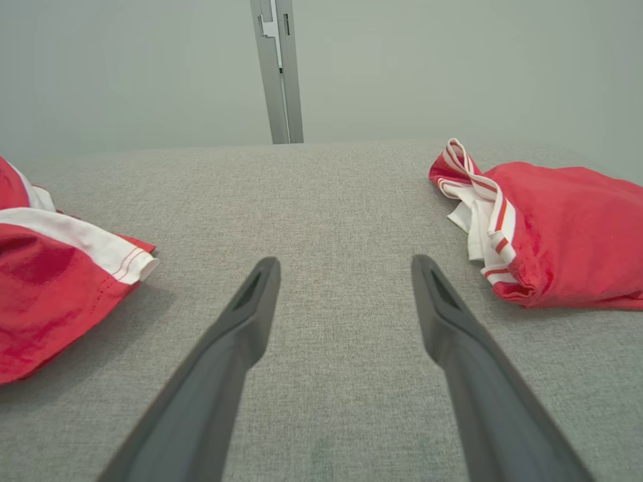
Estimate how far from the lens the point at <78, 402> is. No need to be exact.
It's about 18 centimeters away.
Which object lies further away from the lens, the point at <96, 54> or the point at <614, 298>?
It would be the point at <96, 54>.
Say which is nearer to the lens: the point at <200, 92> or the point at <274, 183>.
That would be the point at <274, 183>.
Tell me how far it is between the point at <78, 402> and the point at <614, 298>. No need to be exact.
They're about 33 centimeters apart.
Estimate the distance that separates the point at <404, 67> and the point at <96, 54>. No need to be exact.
They're about 57 centimeters apart.
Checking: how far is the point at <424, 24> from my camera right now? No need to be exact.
Looks like 56 centimeters.
